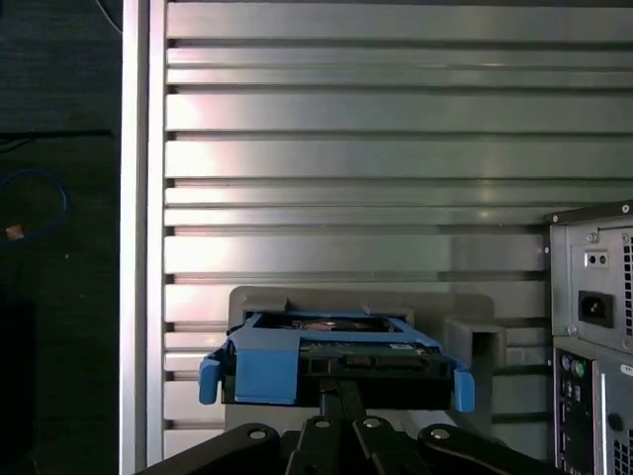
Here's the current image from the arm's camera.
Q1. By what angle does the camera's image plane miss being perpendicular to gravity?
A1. 3°

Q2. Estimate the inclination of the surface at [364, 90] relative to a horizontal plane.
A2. 0°

